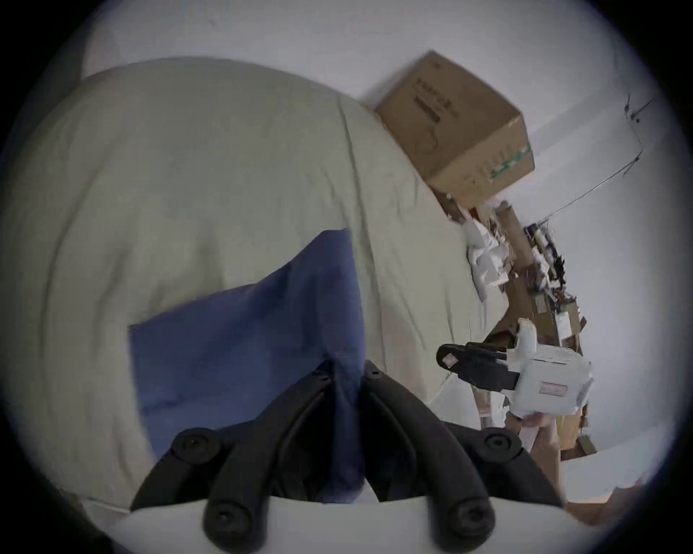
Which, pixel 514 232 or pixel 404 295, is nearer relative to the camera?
pixel 404 295

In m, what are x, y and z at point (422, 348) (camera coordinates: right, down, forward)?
(0.133, 0.123, 0.332)

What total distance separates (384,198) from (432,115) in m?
0.58

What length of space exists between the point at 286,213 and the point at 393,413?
0.908 feet

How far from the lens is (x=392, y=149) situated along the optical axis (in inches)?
26.39

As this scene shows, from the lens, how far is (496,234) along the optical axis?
3.543 feet

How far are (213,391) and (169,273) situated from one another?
0.13m

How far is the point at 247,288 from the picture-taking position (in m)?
0.20

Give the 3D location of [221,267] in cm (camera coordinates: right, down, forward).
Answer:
(-13.8, -1.1, 20.0)

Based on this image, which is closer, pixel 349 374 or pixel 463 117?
pixel 349 374

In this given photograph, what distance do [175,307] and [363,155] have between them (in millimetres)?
535

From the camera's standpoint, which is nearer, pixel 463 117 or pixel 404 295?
pixel 404 295

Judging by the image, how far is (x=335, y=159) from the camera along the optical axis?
405 millimetres

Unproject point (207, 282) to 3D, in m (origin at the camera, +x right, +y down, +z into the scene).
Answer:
(-0.147, 0.004, 0.186)

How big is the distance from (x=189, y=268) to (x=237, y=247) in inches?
2.44

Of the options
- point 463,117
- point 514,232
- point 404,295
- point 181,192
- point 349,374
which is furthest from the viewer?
point 514,232

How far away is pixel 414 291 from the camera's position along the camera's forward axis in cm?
37.6

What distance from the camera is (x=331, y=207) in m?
0.33

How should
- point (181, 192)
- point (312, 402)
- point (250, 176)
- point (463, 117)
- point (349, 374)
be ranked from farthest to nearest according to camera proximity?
point (463, 117) > point (250, 176) > point (181, 192) > point (349, 374) > point (312, 402)

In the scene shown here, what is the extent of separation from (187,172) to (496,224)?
1.65 m

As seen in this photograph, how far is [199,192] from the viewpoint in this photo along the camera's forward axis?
0.21m

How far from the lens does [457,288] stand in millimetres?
502

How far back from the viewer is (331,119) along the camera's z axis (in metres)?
0.50
